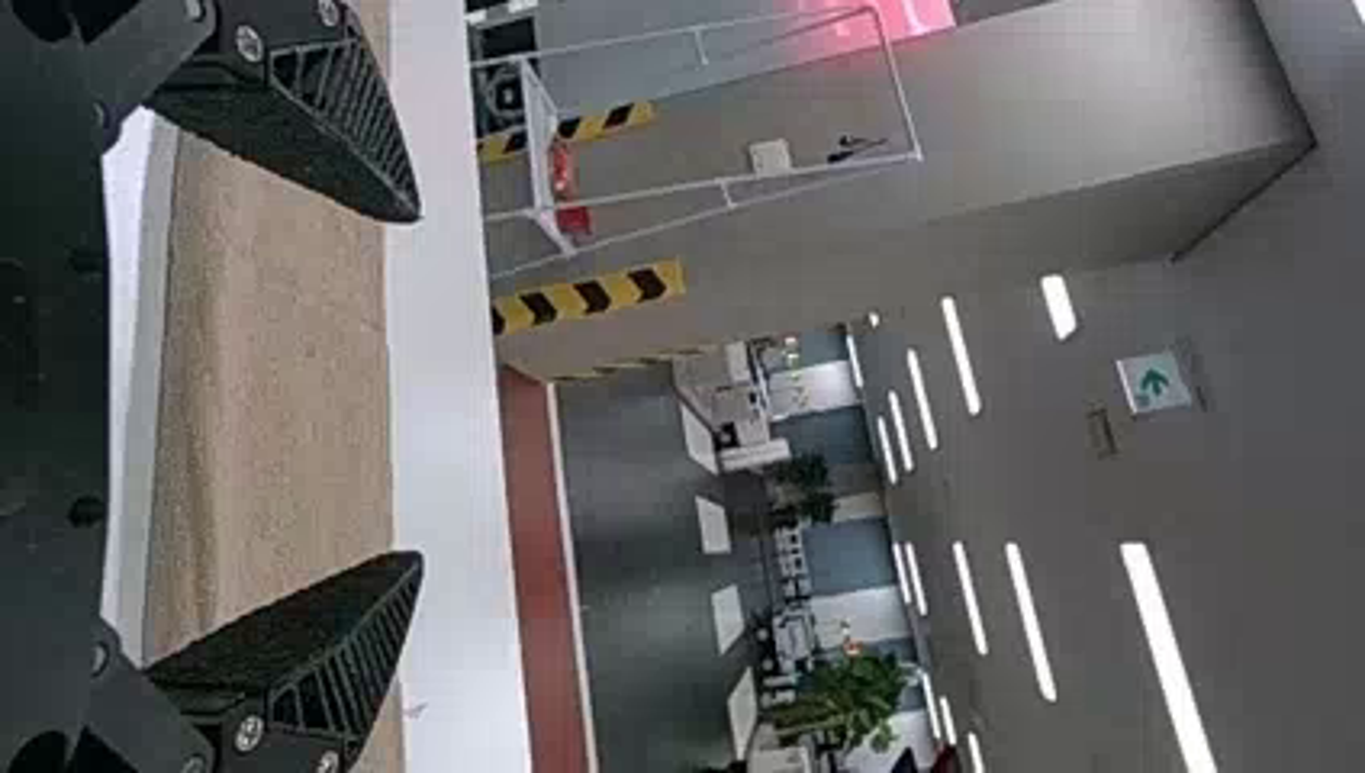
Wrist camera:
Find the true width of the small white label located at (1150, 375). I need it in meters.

around 0.224 m

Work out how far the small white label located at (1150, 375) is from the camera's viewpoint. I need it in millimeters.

around 2813 mm

